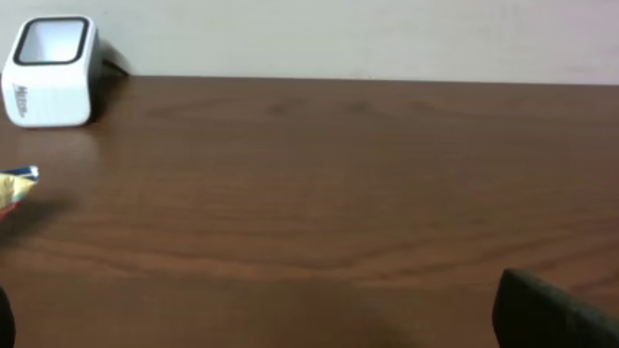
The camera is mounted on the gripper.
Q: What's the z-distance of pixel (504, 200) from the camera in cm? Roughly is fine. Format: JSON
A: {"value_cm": 41}
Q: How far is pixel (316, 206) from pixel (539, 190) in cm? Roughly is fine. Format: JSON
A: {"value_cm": 19}
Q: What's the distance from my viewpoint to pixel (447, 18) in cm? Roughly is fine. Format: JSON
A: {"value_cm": 58}
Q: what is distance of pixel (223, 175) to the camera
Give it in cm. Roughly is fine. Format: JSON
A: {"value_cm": 41}
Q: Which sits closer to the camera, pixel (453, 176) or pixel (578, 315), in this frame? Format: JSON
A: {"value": "pixel (578, 315)"}
